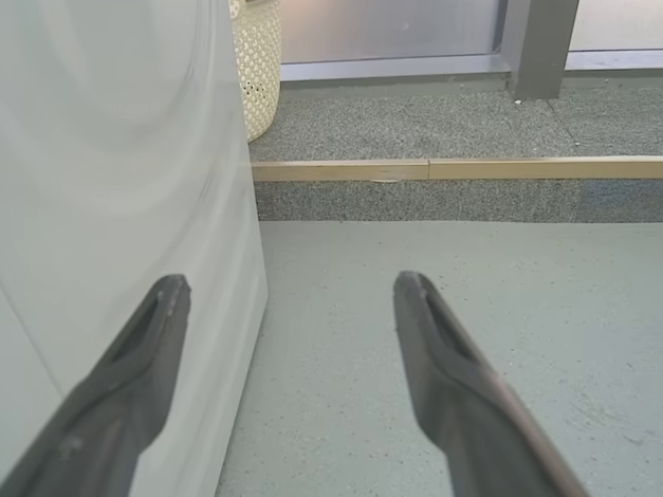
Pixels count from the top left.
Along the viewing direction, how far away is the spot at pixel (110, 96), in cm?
~30.3 centimetres
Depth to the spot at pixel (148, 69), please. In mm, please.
~349 millimetres
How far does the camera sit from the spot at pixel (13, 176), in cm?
~22.6 centimetres
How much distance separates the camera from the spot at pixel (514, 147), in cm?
~90.3 centimetres
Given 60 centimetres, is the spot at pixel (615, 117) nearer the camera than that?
no
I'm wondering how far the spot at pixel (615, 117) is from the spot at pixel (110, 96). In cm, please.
~93.4 centimetres
